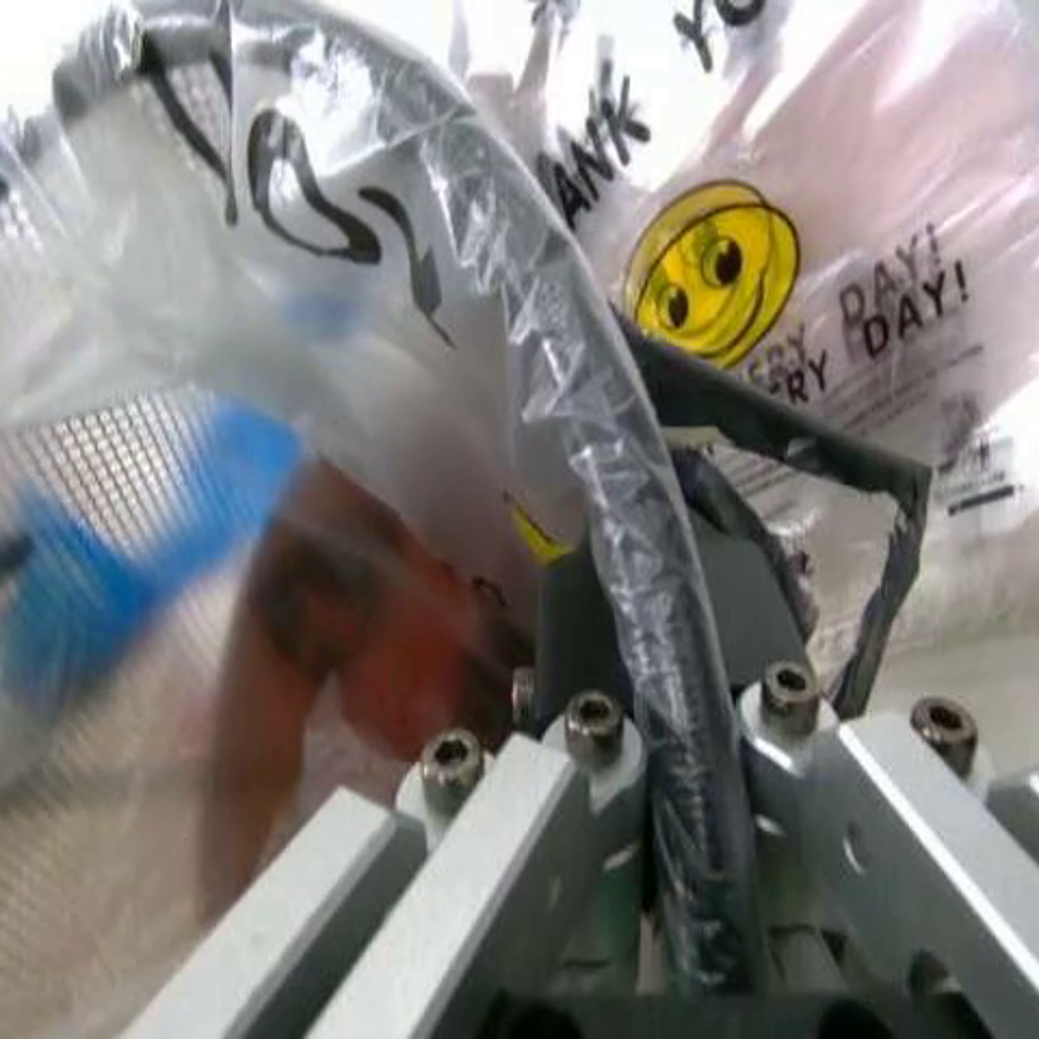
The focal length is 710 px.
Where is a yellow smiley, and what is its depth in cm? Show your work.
Location: (715, 265)
Edge pixels: (644, 231), (785, 302)
Size in the image = √((785 - 644)² + (302 - 231)²) = 158 px
Actual size ≈ 8.1 cm
Depth = focal length × actual size / size in the image = 710 × 8.1 / 158 = 36.4 cm
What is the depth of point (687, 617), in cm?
9.4
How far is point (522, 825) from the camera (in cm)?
7.3
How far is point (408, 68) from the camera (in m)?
0.105
